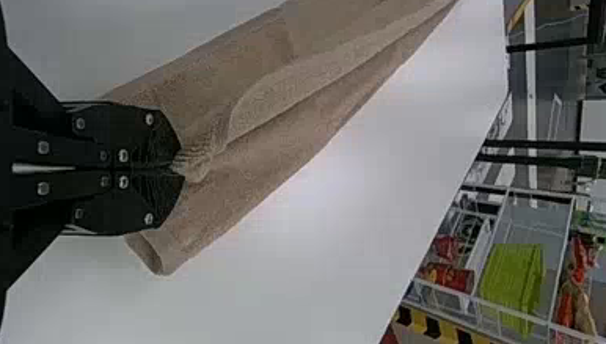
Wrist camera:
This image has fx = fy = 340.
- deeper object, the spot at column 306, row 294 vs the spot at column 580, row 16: The spot at column 580, row 16.
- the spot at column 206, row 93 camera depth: 0.27 m.
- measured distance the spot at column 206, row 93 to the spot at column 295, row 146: 0.11 m.
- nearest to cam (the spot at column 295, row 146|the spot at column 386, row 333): The spot at column 295, row 146.
